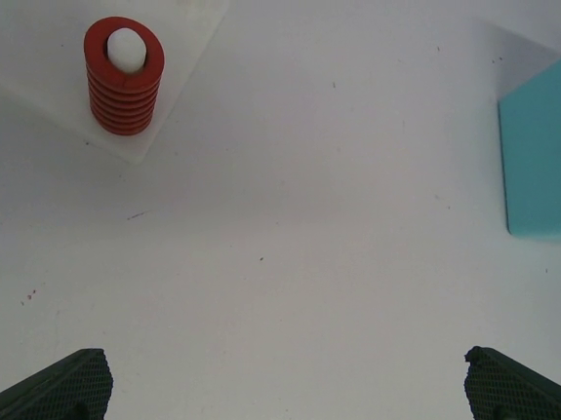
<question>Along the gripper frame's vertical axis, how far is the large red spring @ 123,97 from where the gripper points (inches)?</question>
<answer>Up: 2.2 in.</answer>
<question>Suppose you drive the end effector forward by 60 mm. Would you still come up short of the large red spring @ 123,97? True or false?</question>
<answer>True.</answer>
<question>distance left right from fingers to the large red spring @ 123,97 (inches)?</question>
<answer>Left: 2.6 in.</answer>
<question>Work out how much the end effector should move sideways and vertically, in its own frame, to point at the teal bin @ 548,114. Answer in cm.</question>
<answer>Right: 20.6 cm, up: 3.2 cm.</answer>
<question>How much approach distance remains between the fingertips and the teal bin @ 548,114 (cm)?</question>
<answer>Approx. 23.5 cm.</answer>
